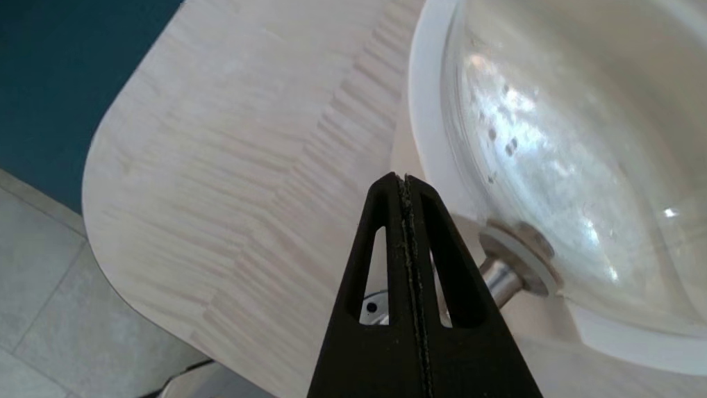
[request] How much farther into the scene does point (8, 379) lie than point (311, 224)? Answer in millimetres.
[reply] 744 millimetres.
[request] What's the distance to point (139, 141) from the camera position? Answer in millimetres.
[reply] 425 millimetres.
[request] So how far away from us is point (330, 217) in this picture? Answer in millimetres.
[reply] 399 millimetres.
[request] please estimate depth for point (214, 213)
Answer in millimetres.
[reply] 407 millimetres.
